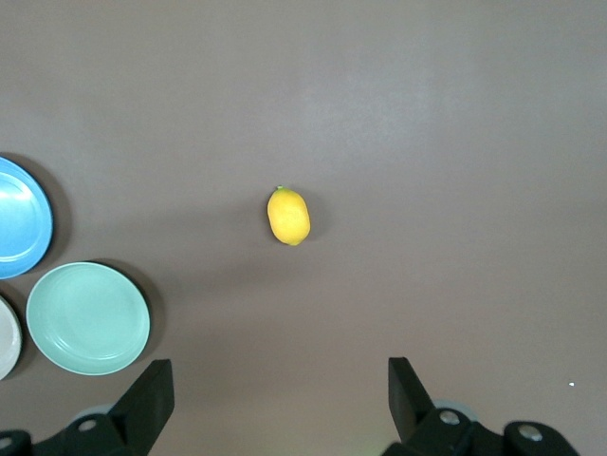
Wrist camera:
Say the depth of the surface at 288,17. Give it in cm. Format: JSON Answer: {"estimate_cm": 53.7}
Distance of the surface at 398,126 from the lens (cm)? Format: JSON Answer: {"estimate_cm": 57.1}
Roughly how far is the surface at 200,23 from the surface at 138,32 in the actual scene (cm)? Format: JSON Answer: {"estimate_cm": 9.3}
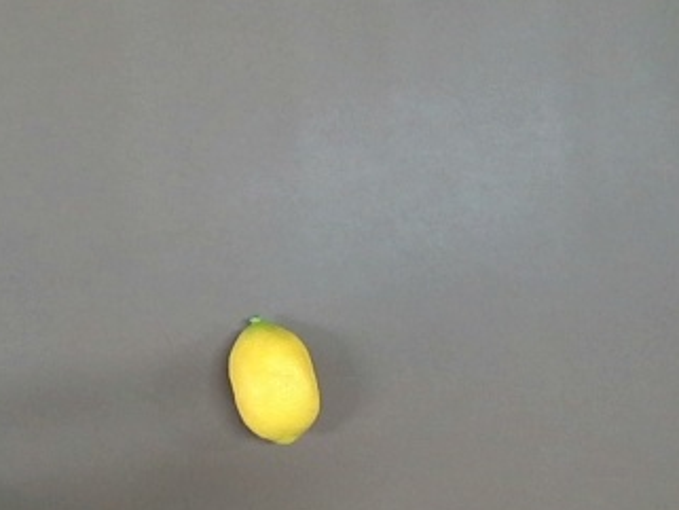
Say the depth of the surface at 212,443. Give it in cm. Format: JSON Answer: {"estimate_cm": 61.6}
Distance of the surface at 658,212 from the lens (cm)? Format: JSON Answer: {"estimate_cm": 63.1}
Roughly how far is the surface at 212,443 from the surface at 115,214 in the actual scene (cm)? Format: JSON Answer: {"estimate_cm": 18.8}
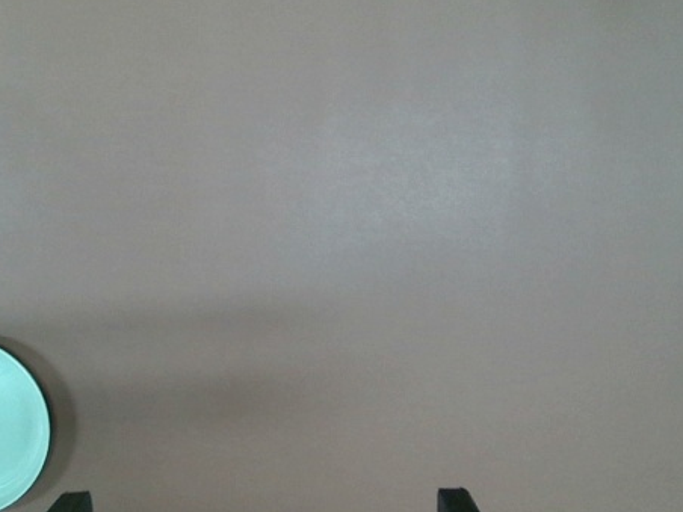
Say the depth of the surface at 59,248. Give it in cm. Format: JSON Answer: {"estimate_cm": 60.4}
Distance of the surface at 334,154 from the lens (cm)? Format: JSON Answer: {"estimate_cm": 61.1}
Roughly how far is the surface at 49,12 from the surface at 399,92 in the actual scene (cm)? Format: JSON Answer: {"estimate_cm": 37.0}
